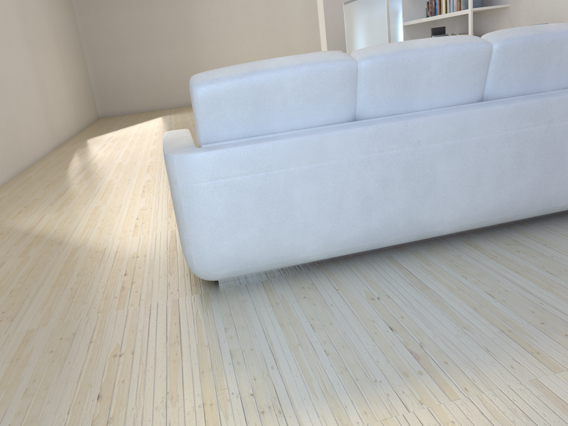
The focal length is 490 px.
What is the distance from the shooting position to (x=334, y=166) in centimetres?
188

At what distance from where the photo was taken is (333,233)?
6.42 feet

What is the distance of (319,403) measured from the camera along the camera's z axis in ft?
4.17

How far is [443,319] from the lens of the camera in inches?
62.1

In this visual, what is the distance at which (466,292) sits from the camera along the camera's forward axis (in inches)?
67.8

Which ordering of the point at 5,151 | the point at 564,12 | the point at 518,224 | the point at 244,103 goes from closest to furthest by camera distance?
the point at 244,103 → the point at 518,224 → the point at 564,12 → the point at 5,151

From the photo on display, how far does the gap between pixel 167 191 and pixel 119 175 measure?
1045 mm

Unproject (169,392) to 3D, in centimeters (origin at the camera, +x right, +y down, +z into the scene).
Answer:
(-32, 51, 139)

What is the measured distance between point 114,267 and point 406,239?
53.7 inches

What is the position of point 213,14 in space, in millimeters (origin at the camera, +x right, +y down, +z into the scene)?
(-1624, -4554, 11298)

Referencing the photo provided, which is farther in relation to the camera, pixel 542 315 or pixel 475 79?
pixel 475 79

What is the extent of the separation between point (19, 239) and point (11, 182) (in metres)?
2.18

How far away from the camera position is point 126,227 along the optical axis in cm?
294

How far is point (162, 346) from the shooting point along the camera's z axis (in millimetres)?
1621

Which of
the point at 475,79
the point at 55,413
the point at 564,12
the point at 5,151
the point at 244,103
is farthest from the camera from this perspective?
the point at 5,151

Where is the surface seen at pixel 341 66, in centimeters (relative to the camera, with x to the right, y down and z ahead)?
(22, -55, 186)

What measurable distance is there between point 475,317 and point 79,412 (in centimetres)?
121

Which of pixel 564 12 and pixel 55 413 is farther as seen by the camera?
pixel 564 12

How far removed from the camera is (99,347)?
167 cm

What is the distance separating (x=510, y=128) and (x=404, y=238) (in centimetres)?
62

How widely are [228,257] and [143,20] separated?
34.7ft

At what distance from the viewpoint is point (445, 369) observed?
134cm

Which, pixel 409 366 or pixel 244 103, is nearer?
pixel 409 366
